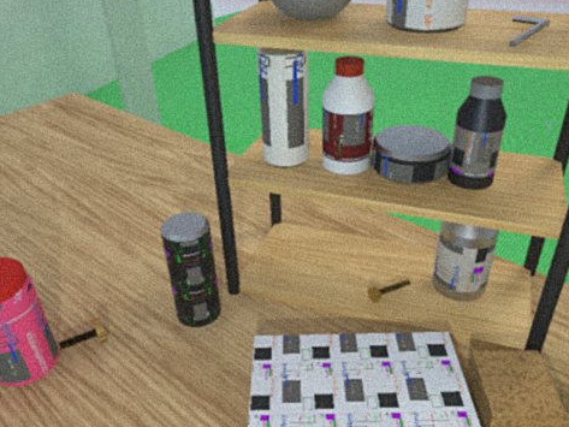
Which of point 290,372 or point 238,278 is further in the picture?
point 238,278

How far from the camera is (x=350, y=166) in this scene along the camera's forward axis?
1.905ft

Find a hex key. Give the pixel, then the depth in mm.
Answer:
[529,33], 453 mm

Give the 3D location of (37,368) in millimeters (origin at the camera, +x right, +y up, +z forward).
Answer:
(-260, -163, 560)

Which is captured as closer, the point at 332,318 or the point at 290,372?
the point at 290,372

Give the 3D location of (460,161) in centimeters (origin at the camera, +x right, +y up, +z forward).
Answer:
(18.0, 5.3, 54.1)

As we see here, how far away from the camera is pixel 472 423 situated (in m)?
0.475

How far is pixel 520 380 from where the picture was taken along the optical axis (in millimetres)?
503

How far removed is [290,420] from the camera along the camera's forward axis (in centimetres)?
48.6

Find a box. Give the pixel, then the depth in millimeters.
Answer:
(515, 396), 488 millimeters

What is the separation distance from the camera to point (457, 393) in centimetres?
50.3

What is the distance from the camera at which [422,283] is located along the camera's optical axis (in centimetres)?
66.6

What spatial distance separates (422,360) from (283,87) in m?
0.314

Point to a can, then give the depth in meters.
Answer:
(191, 268), 0.576 meters

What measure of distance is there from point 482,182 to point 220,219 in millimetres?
290

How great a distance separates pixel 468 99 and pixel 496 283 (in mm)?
260

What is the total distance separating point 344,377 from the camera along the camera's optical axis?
52.5 cm

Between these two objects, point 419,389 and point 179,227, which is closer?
point 419,389

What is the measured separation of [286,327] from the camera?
0.624 meters

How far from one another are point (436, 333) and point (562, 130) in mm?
263
